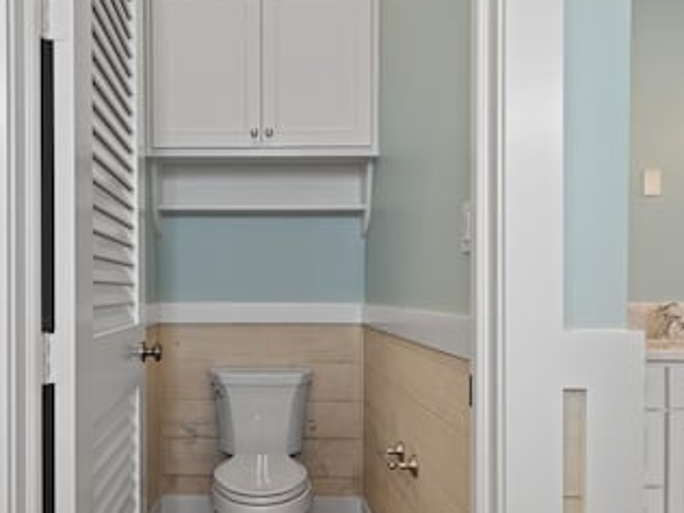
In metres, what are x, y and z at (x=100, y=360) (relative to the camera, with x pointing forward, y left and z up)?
(1.38, 0.47, -0.20)

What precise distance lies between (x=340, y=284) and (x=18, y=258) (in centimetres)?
215

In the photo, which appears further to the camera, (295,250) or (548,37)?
(295,250)

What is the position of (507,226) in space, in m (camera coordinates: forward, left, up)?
(1.21, -0.26, 0.05)

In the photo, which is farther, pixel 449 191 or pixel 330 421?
pixel 330 421

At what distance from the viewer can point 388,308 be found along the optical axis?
2493mm

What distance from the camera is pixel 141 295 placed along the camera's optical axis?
1914mm

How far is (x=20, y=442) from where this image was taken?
1.06 meters

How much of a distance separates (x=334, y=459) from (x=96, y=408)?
6.18 feet

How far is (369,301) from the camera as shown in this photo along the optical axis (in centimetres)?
301

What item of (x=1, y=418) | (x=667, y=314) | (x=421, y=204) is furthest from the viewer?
(x=667, y=314)

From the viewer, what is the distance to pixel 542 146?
1.22 metres

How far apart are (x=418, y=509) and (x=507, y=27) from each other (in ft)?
4.21

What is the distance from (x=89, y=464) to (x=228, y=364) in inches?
69.0

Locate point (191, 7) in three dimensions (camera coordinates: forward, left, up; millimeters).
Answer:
(2819, 589, 957)

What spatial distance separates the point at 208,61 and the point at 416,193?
1.17 metres

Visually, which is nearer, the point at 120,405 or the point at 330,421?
the point at 120,405

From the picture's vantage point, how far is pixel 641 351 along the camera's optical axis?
1251 mm

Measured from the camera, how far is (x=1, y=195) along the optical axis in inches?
41.6

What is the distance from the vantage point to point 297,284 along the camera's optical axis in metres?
3.16

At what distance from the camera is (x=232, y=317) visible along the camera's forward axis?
3.08m

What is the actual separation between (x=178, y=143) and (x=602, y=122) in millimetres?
1885

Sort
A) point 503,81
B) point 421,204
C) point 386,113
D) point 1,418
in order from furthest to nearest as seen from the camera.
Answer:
point 386,113 > point 421,204 > point 503,81 > point 1,418
